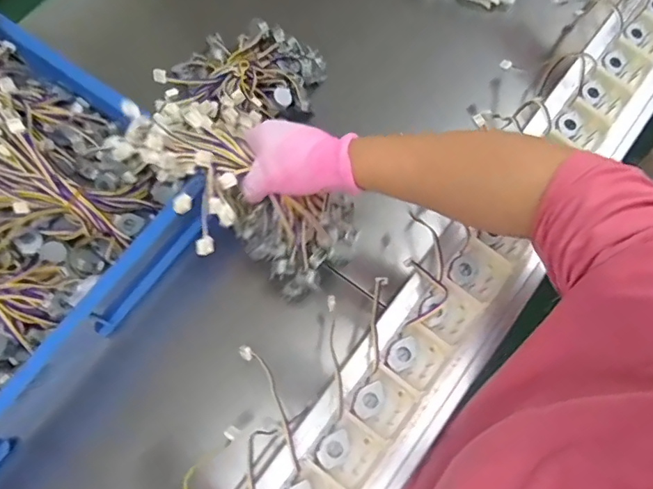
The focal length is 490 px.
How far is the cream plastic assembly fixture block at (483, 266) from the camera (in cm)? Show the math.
Endpoints: (454, 257), (500, 290)
True size ≈ 5.3 cm
Apparent size = √((500 - 454)² + (290 - 257)²) = 57 px
Depth = focal length · true size / apparent size = 490 · 5.3 / 57 = 45.6 cm
